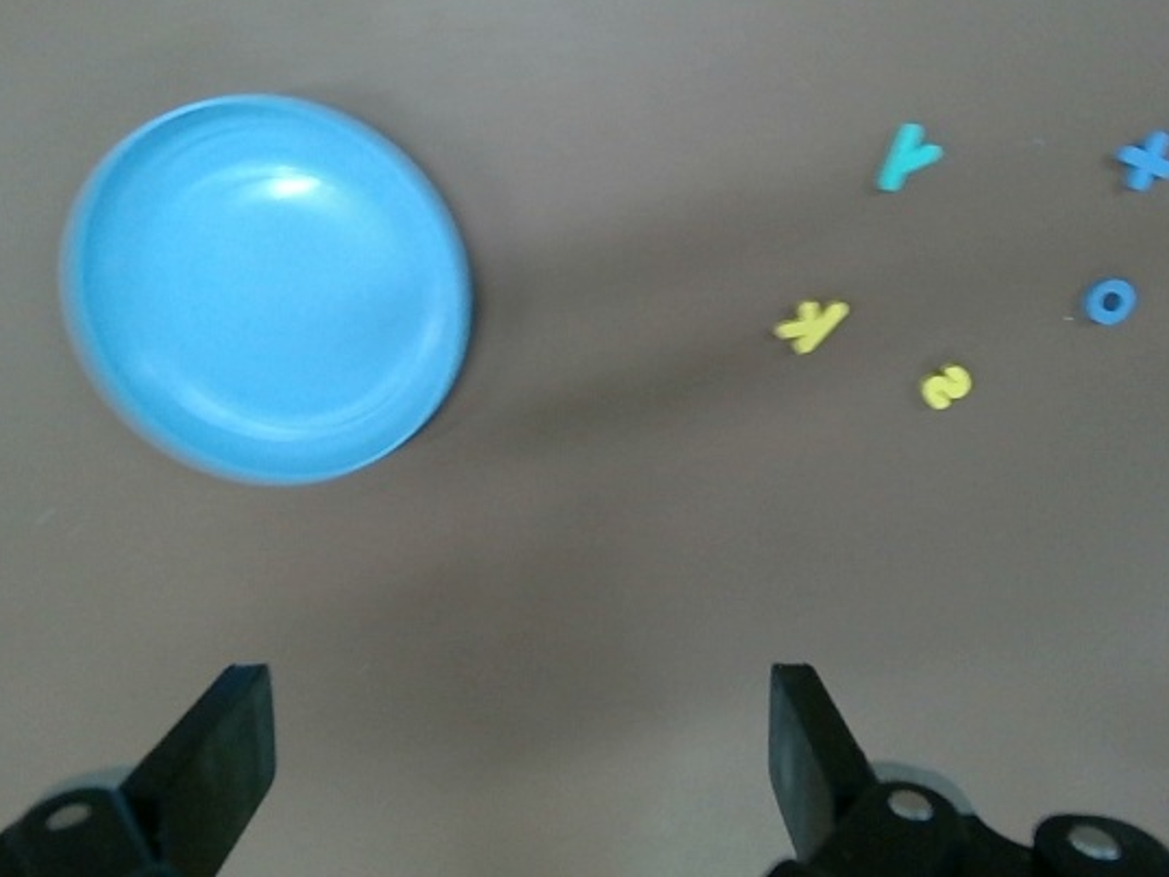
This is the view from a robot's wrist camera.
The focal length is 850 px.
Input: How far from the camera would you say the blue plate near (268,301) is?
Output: Its depth is about 44.1cm.
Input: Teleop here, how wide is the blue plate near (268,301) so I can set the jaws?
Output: The blue plate near (268,301): about 19.8cm.
